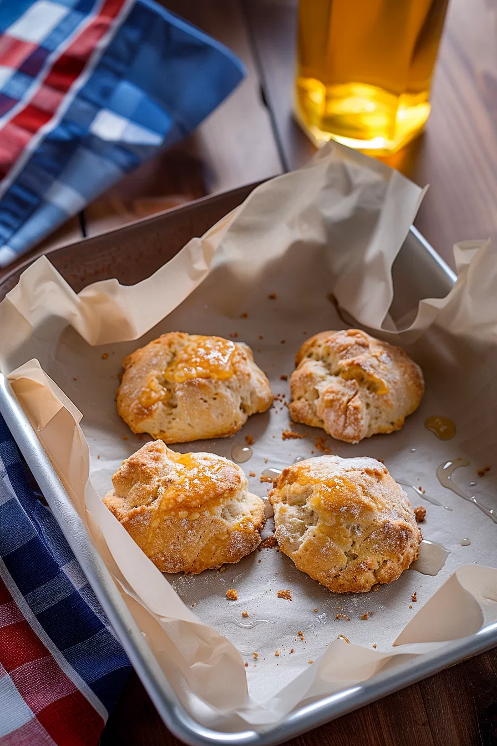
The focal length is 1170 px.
<question>Determine whether the biscuit with golden patch at x=186, y=509 is narrower than 170 millimetres.
a: No b: Yes</question>
<answer>b: Yes</answer>
<question>What does the beer glass base measure lengthwise?
a: 73 millimetres b: 23 millimetres c: 34 millimetres d: 49 millimetres</question>
<answer>a: 73 millimetres</answer>
<question>How long does the cracked biscuit top at x=191, y=387 measure from end to end?
a: 44 millimetres b: 73 millimetres</question>
<answer>b: 73 millimetres</answer>
